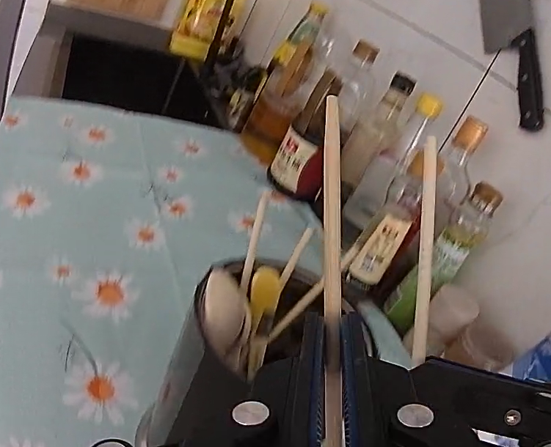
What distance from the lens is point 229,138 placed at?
80.4cm

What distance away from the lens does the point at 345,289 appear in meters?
0.55

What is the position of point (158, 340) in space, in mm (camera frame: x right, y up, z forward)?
(-108, -105, 394)

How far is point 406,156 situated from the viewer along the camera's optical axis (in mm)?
564

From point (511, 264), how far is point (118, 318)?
42.4 centimetres

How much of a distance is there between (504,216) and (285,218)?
0.30 metres

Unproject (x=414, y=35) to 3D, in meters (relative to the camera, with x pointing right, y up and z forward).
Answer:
(0.207, 0.289, 0.628)

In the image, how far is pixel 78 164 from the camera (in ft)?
1.81

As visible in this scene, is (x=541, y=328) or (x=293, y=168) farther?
(x=293, y=168)

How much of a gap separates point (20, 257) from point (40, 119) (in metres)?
0.29

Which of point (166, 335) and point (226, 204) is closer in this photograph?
point (166, 335)

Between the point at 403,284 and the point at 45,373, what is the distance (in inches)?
16.03

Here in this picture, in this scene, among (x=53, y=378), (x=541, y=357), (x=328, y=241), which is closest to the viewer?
(x=328, y=241)

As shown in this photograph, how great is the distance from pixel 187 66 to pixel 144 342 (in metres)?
0.86

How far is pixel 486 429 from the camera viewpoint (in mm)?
127

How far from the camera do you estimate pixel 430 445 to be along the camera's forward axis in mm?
69

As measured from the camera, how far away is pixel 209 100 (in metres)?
0.92

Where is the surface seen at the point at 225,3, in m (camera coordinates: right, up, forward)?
(-0.138, 0.549, 1.042)

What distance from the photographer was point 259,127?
77.3 cm

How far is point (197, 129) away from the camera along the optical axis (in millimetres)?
779

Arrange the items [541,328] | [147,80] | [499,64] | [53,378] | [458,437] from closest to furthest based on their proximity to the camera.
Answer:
1. [458,437]
2. [53,378]
3. [541,328]
4. [499,64]
5. [147,80]

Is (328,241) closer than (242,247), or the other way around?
(328,241)

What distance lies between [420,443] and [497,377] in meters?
0.09
